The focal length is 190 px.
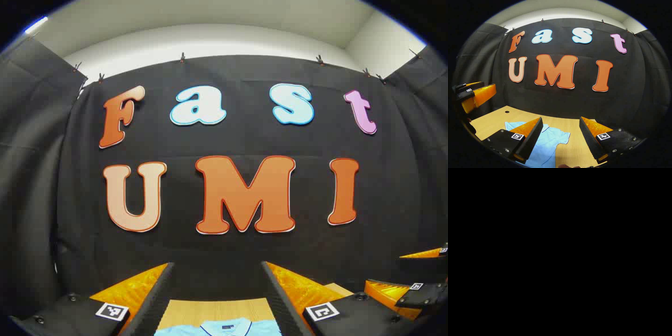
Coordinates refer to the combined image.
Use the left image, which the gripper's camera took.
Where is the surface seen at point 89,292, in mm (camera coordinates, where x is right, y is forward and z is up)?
(-711, 529, -714)

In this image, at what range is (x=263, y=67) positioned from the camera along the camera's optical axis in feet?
2.775

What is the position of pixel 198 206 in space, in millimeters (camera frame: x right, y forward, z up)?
(-100, 692, -169)

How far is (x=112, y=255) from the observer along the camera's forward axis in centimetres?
65.3

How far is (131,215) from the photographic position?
2.309ft

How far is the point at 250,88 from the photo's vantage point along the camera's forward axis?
817 mm

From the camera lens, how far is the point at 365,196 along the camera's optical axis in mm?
644

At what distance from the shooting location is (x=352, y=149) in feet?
2.284

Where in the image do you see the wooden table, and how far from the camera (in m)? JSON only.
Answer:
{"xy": [217, 308], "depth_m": 0.549}

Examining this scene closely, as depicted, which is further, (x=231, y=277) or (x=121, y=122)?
(x=121, y=122)

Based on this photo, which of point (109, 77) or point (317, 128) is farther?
point (109, 77)

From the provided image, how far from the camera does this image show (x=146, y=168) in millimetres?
746

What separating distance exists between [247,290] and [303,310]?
779 millimetres

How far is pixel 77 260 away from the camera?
58.5 centimetres

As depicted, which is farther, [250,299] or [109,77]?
[109,77]

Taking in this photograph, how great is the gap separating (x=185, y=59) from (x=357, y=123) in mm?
1059

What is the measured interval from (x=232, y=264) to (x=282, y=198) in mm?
370

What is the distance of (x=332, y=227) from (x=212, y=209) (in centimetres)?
51.4
